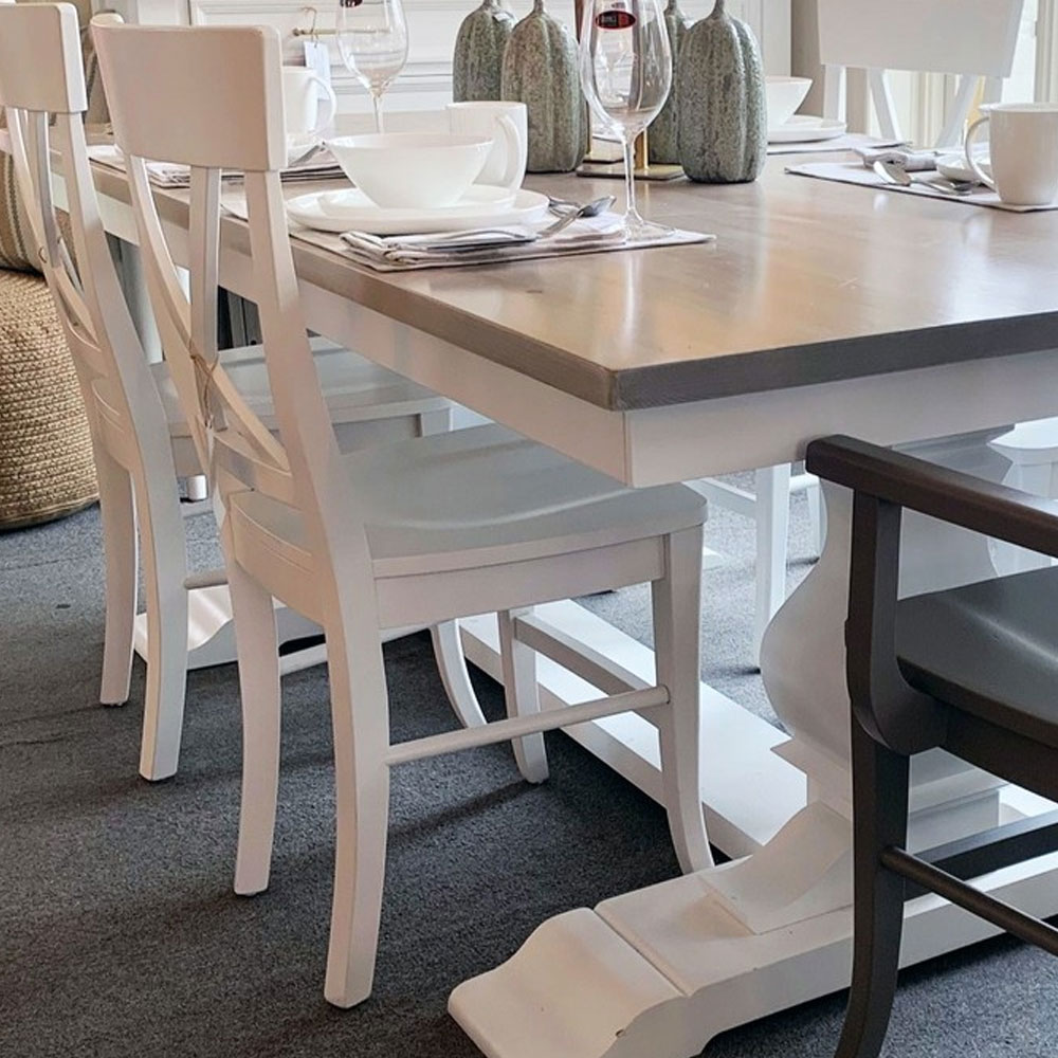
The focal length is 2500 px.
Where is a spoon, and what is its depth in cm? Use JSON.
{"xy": [910, 181], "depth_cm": 287.8}
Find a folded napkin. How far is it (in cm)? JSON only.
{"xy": [486, 242], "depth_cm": 248.7}
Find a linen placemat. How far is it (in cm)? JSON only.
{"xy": [492, 255], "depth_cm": 247.9}
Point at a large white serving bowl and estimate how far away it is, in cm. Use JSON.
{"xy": [412, 166], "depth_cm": 261.7}
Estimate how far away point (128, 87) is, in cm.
253.6
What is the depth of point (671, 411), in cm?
212.3
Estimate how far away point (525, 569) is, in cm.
260.4
